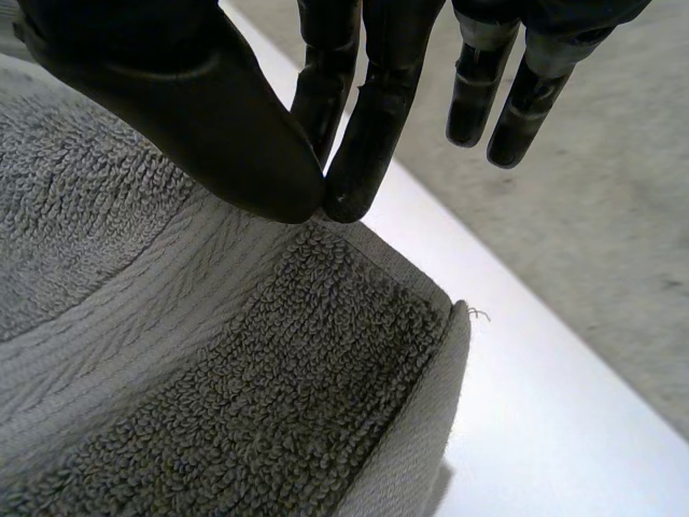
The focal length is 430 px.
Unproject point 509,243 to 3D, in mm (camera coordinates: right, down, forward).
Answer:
(210, -14, 526)

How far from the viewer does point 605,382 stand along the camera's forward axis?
444 millimetres

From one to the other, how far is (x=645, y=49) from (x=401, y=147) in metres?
0.290

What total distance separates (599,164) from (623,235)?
81 mm

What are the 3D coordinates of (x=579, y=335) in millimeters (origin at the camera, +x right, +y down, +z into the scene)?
(277, 93, 488)

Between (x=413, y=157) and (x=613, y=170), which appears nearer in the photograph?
(x=613, y=170)

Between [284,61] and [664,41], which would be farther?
[284,61]

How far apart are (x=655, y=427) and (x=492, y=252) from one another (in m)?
0.244

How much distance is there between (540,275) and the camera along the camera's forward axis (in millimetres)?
507

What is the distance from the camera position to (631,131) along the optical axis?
1.435ft

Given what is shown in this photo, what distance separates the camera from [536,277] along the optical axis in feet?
1.676

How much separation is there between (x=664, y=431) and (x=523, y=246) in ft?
0.772

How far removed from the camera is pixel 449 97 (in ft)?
1.811

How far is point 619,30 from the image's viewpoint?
43.5 centimetres

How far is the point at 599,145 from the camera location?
457 mm

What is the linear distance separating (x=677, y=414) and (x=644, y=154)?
0.894 feet

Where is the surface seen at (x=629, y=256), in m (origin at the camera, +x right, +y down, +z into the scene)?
(0.309, 0.002, 0.450)

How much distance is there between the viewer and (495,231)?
0.535m

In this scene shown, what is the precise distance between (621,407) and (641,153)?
261 millimetres

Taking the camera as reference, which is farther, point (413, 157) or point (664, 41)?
point (413, 157)

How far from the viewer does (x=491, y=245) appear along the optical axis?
0.538 meters
